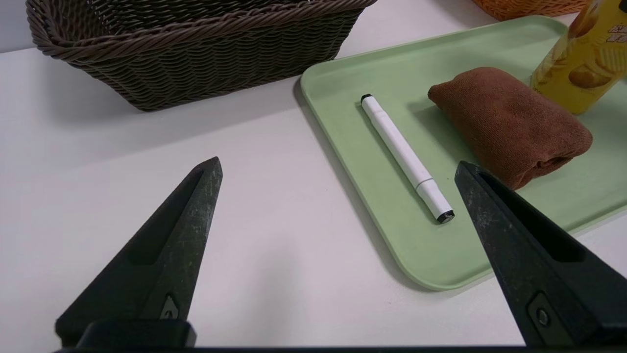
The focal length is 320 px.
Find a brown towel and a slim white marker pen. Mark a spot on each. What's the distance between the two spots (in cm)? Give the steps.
Brown towel: pixel (525, 136), depth ~ 25.7 cm
Slim white marker pen: pixel (423, 183), depth ~ 26.9 cm
Gap across the image ~ 9.0 cm
Depth gap = 26.9 - 25.7 = 1.2 cm
Straight-line distance = sqrt(gap across the image**2 + depth gap**2) = sqrt(9.0**2 + 1.2**2) = 9.1 cm
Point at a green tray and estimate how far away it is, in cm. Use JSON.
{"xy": [578, 195], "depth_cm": 28.3}
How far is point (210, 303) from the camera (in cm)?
22.6
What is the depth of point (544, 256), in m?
0.074
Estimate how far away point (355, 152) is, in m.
0.302
